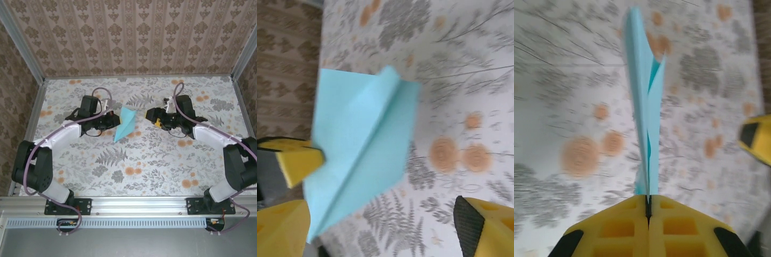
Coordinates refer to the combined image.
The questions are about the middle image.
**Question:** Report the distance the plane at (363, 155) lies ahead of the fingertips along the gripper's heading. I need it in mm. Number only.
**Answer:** 90

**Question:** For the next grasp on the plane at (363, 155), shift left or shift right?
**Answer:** left

